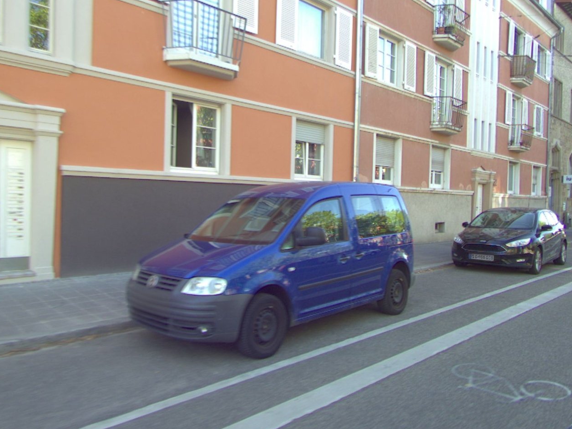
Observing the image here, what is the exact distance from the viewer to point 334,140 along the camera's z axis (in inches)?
498

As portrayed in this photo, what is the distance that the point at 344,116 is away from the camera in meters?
13.0

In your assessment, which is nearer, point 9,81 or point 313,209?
point 313,209

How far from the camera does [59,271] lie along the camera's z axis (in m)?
7.15

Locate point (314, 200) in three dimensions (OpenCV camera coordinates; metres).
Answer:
(0.32, -0.15, 5.39)

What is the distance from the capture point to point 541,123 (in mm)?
25837

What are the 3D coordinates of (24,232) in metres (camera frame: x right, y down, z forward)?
(-4.27, 0.29, 6.90)

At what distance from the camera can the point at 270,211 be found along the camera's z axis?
6.37 m

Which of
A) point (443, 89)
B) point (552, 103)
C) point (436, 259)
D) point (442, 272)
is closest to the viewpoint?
point (442, 272)

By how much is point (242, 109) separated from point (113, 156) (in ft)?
11.0

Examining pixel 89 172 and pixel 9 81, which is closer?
pixel 9 81

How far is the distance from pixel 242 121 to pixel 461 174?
38.4 feet

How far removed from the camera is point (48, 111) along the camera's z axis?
6.75 metres

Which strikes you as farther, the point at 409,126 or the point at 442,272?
the point at 409,126

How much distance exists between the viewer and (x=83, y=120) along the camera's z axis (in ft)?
24.1

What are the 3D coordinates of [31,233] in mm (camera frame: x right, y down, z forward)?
(-4195, 309, 6972)

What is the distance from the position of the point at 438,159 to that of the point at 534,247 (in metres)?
7.53

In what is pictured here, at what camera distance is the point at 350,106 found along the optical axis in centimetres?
1313

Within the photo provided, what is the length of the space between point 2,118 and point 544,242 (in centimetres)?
1147

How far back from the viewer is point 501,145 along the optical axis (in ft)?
71.6

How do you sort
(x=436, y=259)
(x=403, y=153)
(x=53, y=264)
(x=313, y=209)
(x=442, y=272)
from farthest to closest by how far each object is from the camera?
1. (x=403, y=153)
2. (x=436, y=259)
3. (x=442, y=272)
4. (x=53, y=264)
5. (x=313, y=209)

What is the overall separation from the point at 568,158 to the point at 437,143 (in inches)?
678

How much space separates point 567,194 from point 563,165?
5.91 ft
